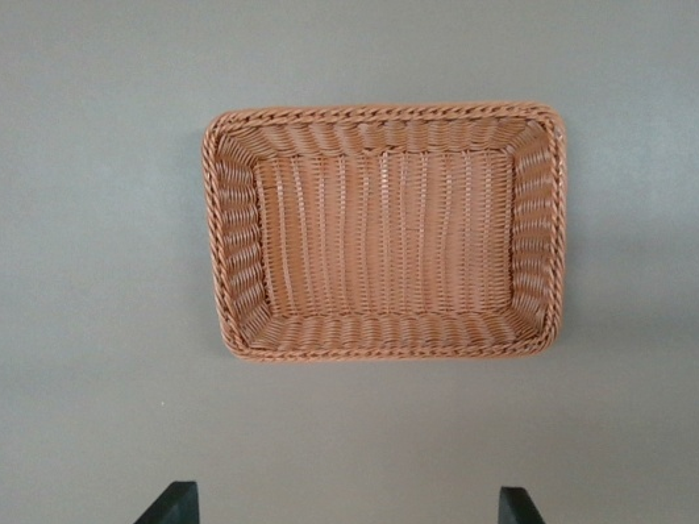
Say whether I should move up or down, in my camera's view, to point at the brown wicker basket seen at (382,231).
up
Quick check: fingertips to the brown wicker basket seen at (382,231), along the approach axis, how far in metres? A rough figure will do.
0.40
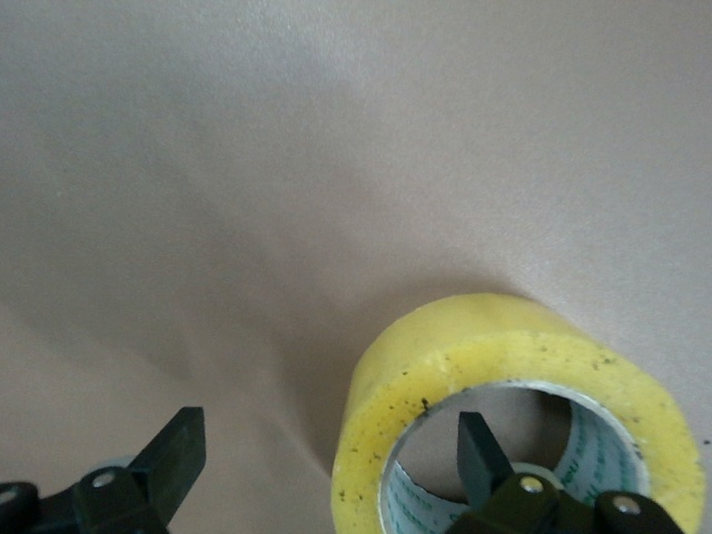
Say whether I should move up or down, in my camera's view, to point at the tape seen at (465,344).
up
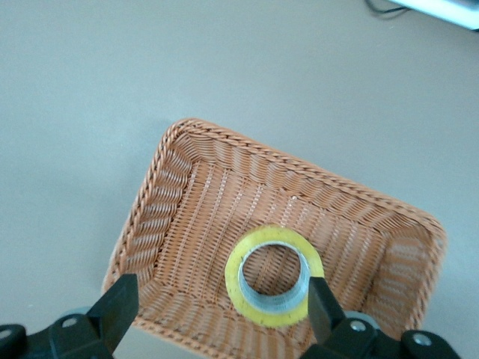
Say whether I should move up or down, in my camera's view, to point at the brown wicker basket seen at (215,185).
up
